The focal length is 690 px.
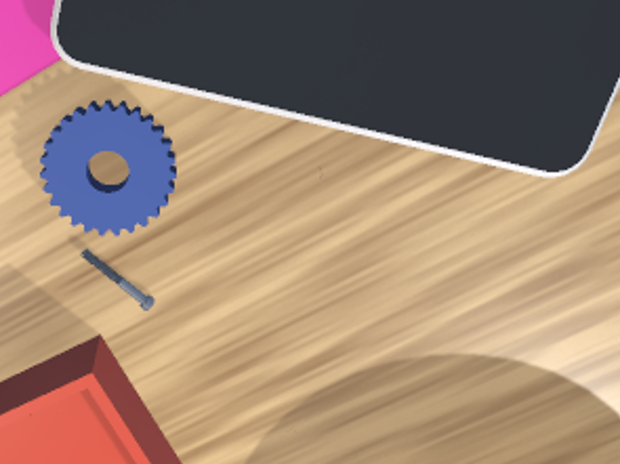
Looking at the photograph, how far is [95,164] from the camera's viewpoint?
192 millimetres

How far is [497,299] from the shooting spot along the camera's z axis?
0.753ft

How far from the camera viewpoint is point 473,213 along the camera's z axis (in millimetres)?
218

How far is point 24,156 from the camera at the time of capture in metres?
0.187

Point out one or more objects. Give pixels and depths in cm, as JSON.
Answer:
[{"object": "gear", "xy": [120, 139], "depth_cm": 18.3}, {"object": "bolt", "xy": [120, 280], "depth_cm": 20.3}]

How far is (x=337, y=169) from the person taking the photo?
8.09 inches
